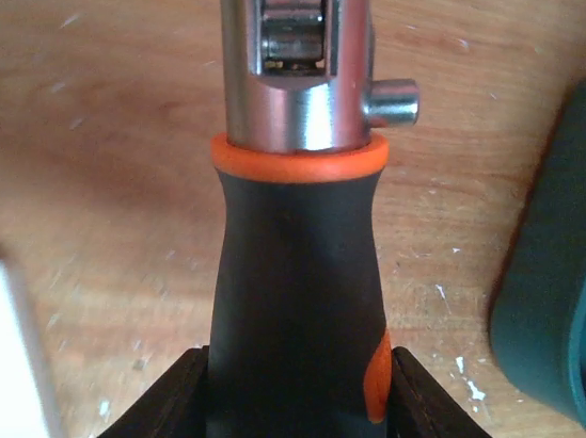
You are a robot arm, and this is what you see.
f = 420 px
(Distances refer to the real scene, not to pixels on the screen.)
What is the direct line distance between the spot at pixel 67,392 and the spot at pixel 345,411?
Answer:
approx 6.4in
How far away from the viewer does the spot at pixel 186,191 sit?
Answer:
7.9in.
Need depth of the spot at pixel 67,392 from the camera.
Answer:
I'd say 7.1in.
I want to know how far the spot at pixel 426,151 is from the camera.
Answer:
I'd say 9.5in.
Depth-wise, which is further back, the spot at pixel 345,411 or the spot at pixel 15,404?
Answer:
That's the spot at pixel 15,404.
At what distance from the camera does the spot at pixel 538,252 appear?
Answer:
Roughly 9.0in from the viewpoint.
